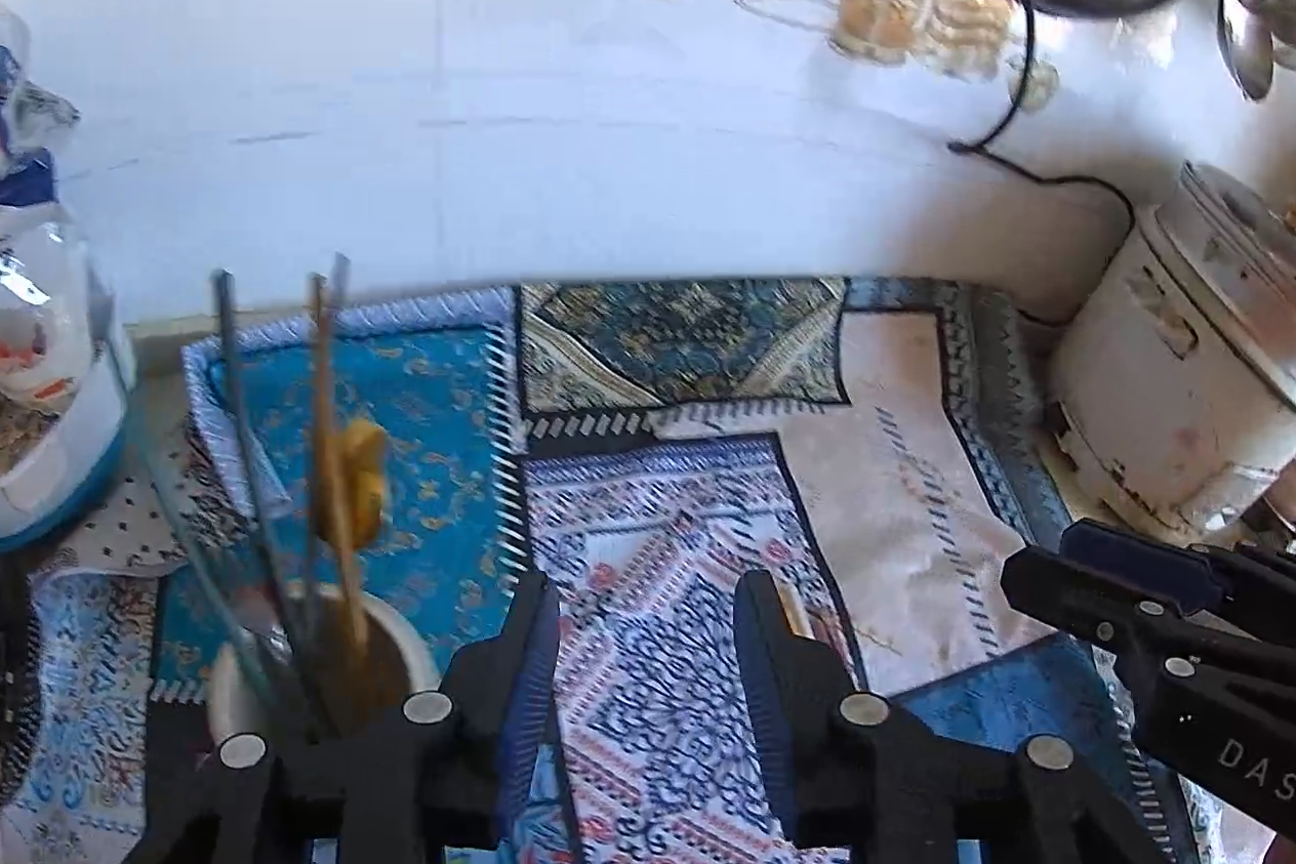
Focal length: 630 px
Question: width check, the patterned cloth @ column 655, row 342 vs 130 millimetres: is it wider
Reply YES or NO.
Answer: NO

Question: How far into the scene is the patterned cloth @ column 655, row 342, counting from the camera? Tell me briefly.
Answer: The depth of the patterned cloth @ column 655, row 342 is 452 millimetres.

